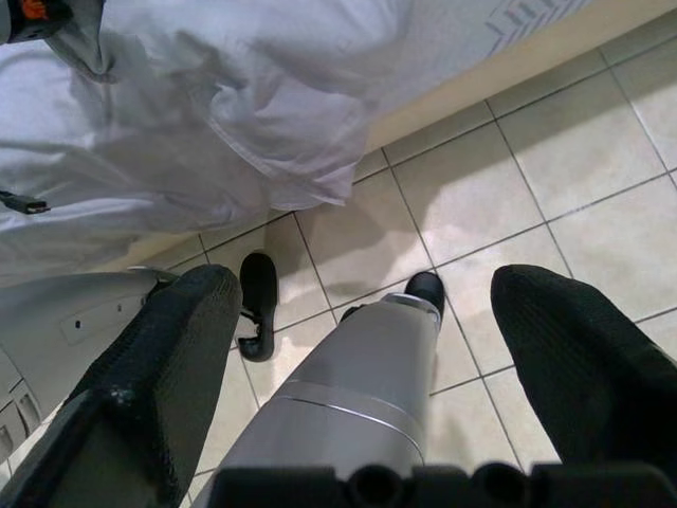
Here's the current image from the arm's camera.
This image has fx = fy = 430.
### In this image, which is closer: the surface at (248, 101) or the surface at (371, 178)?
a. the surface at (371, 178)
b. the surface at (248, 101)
b

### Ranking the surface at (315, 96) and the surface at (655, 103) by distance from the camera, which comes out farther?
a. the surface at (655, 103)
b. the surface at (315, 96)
a

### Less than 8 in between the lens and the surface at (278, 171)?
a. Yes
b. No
b

